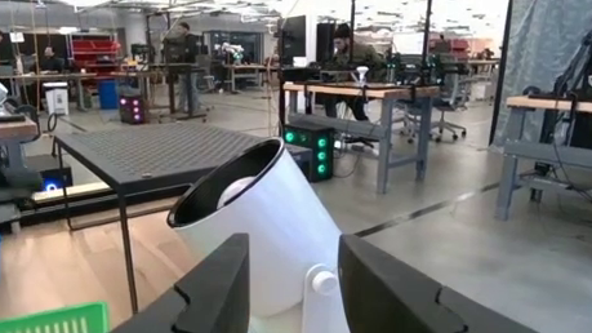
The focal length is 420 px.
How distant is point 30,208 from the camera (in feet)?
2.182

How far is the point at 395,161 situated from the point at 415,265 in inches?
55.69

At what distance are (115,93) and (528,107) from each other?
4286 mm

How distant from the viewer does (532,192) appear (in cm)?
341.3

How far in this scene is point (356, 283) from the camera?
94mm

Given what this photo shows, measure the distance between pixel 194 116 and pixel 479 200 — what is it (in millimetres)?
3170

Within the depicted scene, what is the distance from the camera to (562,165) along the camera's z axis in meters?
2.752

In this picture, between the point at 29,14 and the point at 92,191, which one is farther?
the point at 29,14

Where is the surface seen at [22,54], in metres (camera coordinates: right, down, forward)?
(-2.961, -1.211, 4.319)

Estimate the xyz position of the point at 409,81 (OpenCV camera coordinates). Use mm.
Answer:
(922, -691, 3561)

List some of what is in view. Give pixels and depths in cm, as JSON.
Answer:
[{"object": "white cup", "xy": [262, 254], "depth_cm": 28.3}]

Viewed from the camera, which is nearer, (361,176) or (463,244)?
(463,244)

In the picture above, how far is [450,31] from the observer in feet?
16.438

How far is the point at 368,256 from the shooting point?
0.092 metres

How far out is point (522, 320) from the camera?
5.970ft

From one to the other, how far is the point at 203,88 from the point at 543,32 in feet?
11.803

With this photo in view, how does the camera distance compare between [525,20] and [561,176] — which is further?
[525,20]

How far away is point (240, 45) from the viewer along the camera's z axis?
16.754ft
